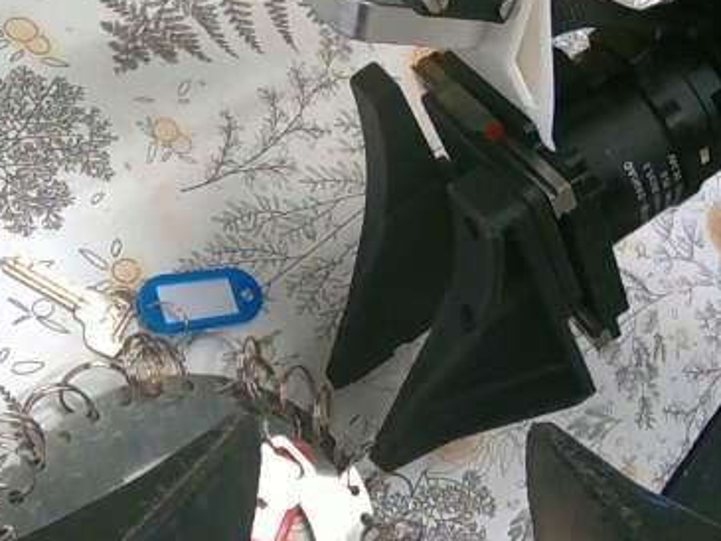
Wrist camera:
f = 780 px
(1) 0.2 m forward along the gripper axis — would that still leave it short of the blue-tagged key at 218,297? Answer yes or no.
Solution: no
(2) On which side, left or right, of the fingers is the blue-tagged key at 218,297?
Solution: I'm going with left.
